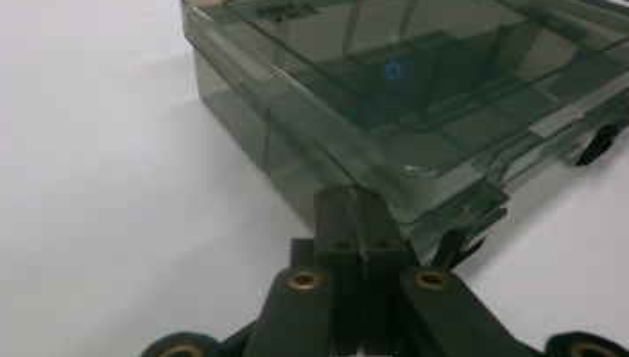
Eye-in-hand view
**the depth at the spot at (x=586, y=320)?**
About 5.5 inches

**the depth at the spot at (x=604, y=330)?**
About 5.5 inches

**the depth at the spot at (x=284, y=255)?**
About 5.5 inches

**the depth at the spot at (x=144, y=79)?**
About 7.7 inches

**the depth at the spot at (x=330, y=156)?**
About 4.0 inches

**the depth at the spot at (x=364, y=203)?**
About 3.6 inches

